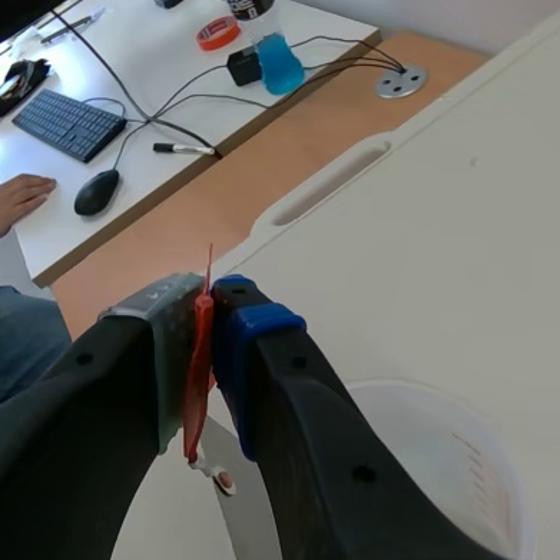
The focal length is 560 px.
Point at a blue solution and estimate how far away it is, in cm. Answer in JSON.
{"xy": [281, 69], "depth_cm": 92.1}
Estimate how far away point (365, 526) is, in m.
0.058
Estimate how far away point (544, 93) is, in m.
0.378
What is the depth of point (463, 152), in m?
0.374
